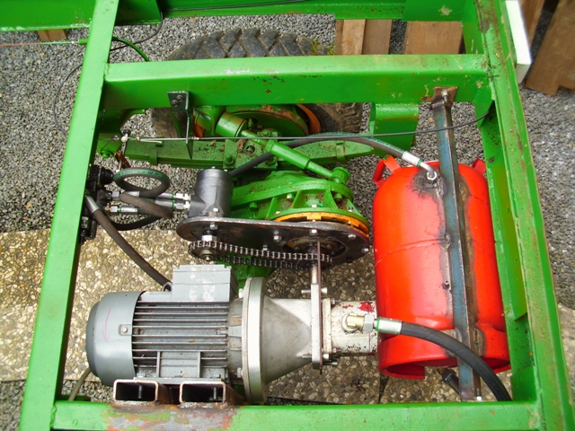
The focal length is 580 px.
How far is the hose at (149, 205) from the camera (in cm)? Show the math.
Endpoints: (119, 196), (172, 217)
True span ≈ 12.4 cm
Apparent span = √((172 − 119)² + (217 − 196)²) = 57 px
Depth = focal length × true span / apparent span = 580 × 12.4 / 57 = 126.2 cm
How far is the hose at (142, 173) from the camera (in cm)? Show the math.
Endpoints: (113, 178), (169, 185)
True span ≈ 12.7 cm
Apparent span = √((169 − 113)² + (185 − 178)²) = 56 px
Depth = focal length × true span / apparent span = 580 × 12.7 / 56 = 131.5 cm
